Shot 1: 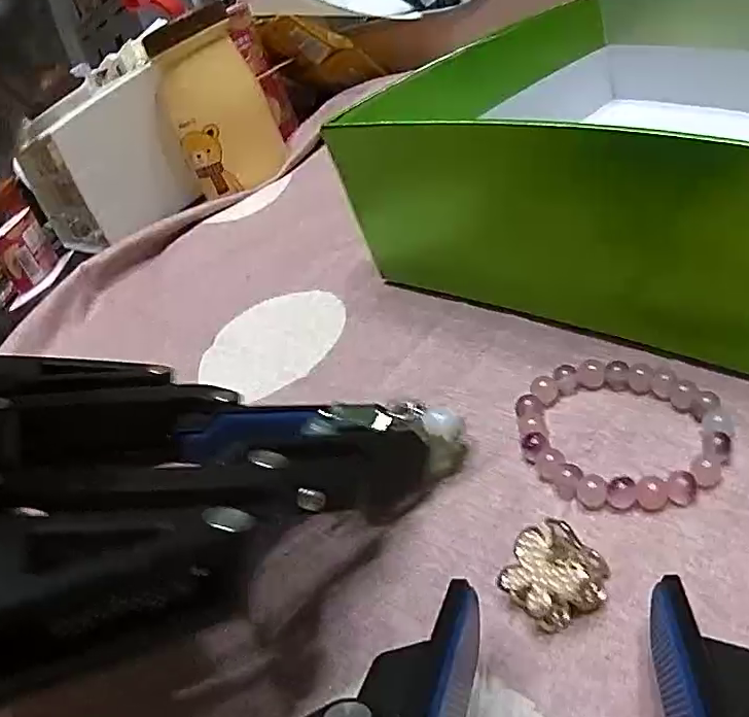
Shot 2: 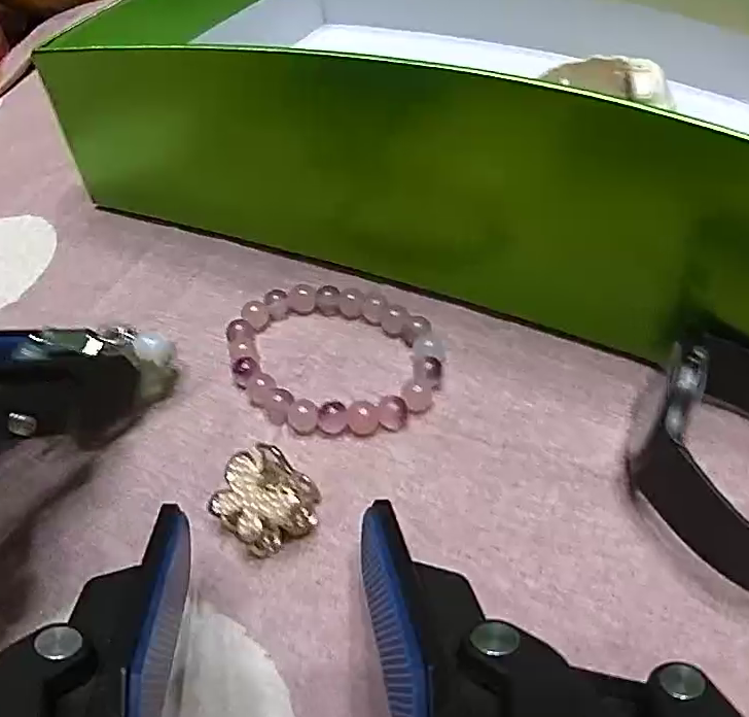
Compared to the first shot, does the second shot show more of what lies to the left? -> no
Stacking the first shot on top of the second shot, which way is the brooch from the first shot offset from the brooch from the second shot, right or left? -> right
